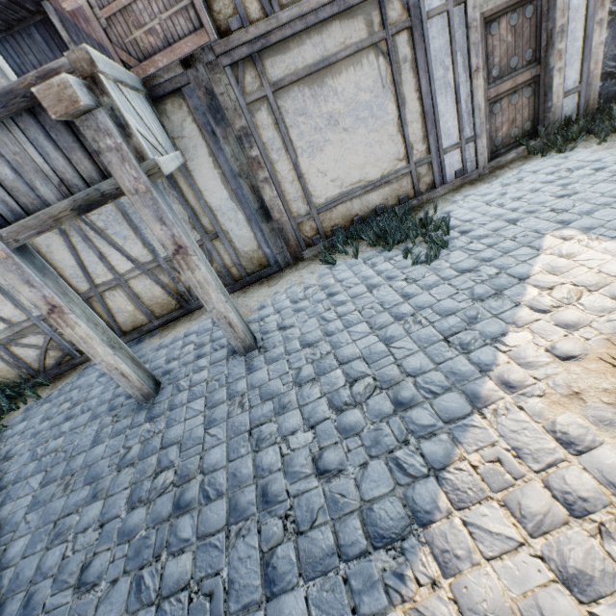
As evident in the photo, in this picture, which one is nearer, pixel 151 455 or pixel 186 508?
pixel 186 508

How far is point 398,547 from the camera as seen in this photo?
179cm

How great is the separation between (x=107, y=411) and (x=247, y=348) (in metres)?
2.05

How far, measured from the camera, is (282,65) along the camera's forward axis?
4.07 metres

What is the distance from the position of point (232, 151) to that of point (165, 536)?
14.6ft

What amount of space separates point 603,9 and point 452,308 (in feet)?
18.1

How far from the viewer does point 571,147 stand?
15.9 feet

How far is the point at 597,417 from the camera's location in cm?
193

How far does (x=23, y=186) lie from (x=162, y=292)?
265 cm

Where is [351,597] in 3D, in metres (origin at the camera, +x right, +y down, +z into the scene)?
(0.24, 1.59, 1.69)

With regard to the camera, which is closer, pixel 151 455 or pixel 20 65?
pixel 151 455

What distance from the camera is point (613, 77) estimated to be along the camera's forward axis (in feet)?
18.3

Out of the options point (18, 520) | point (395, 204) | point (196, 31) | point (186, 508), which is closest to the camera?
point (186, 508)

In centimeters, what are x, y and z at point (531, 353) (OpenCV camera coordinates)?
(176, 36, 242)

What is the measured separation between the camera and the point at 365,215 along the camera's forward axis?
5.32 m

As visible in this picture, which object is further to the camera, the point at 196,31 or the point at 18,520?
the point at 196,31

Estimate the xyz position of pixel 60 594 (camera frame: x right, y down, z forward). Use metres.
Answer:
(-1.87, 2.16, 2.32)

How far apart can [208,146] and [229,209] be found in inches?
34.5

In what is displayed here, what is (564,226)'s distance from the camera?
11.5 ft

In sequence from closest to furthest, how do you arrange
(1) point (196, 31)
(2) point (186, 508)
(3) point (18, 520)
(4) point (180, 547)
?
(4) point (180, 547) → (2) point (186, 508) → (3) point (18, 520) → (1) point (196, 31)

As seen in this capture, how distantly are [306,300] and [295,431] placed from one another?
6.61 ft

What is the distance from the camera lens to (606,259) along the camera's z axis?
2889mm

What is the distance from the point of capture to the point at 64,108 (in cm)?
213
